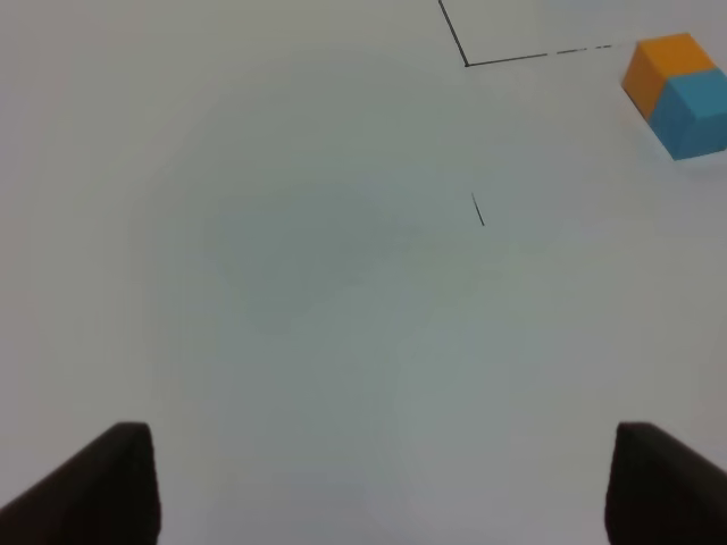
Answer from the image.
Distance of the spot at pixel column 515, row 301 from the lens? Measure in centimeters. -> 38.6 cm
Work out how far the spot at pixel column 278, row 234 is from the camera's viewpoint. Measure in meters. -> 0.417 m
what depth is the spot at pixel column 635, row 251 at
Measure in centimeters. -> 40.7 cm
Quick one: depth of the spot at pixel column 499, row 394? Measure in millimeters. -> 351 mm
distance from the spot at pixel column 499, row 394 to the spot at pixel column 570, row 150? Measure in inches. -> 7.6 in
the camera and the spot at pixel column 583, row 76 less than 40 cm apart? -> No
